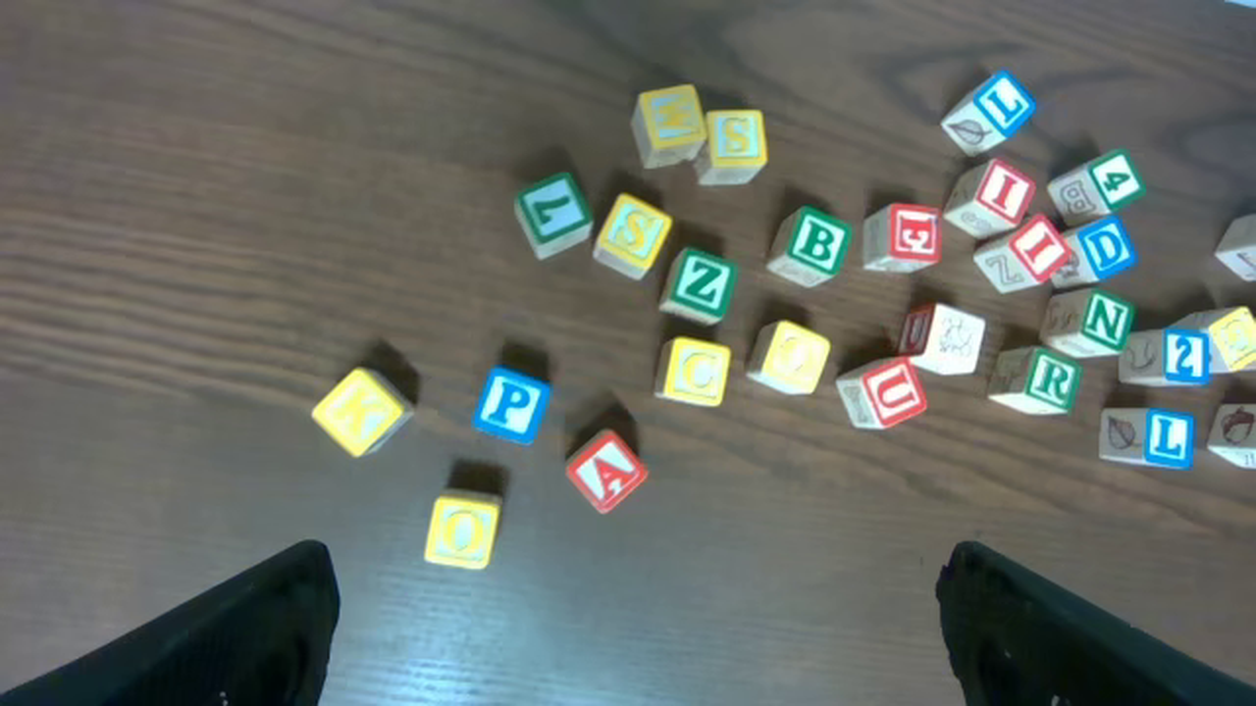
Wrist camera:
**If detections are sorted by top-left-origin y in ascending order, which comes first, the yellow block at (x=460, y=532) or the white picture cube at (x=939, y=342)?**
the white picture cube

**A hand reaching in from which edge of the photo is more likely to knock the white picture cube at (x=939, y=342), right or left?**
right

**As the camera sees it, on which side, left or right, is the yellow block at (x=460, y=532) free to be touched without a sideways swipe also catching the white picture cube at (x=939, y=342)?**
left

